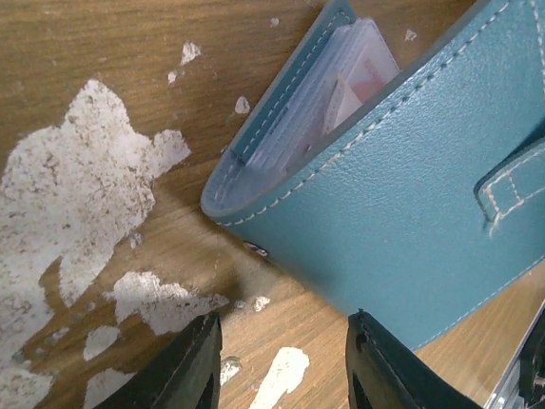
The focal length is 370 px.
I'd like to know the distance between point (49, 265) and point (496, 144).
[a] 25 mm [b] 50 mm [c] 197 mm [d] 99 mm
d
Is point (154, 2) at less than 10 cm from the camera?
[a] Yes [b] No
a
